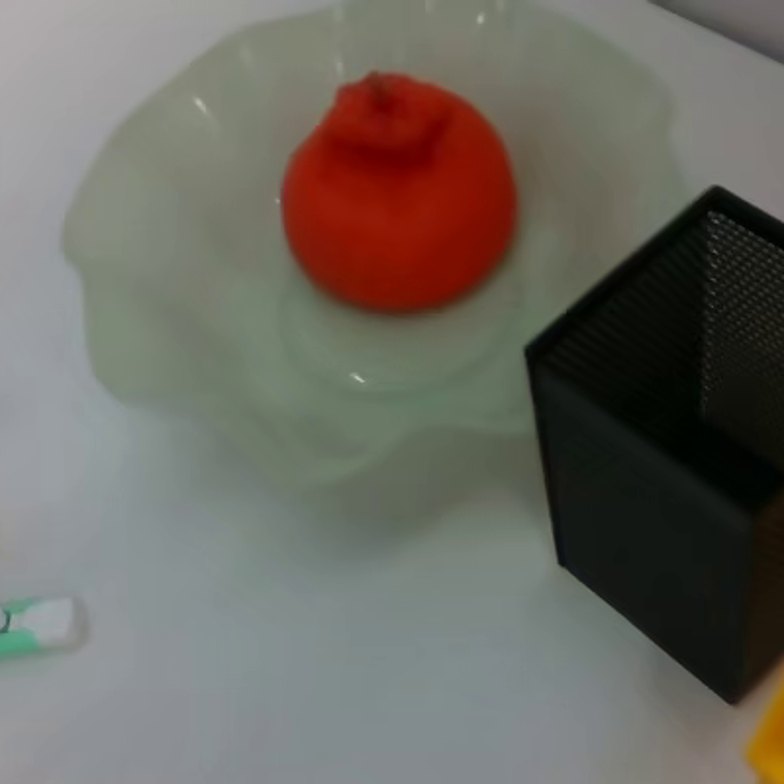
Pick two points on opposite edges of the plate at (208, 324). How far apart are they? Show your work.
Actual size ≈ 20.3 cm
Edges: (85, 301), (674, 161)
Apparent size = sqrt((674 - 85)^2 + (301 - 161)^2) = 605 px
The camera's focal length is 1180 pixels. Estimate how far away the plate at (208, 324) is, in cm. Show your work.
Distance = focal length * actual size / apparent size = 1180 * 20.3 / 605 = 39.6 cm
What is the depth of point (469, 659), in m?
0.36
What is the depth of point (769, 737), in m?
0.27
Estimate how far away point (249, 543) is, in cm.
39.9
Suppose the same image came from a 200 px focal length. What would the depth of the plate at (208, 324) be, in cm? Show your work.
Distance = focal length * actual size / apparent size = 200 * 20.3 / 605 = 6.7 cm
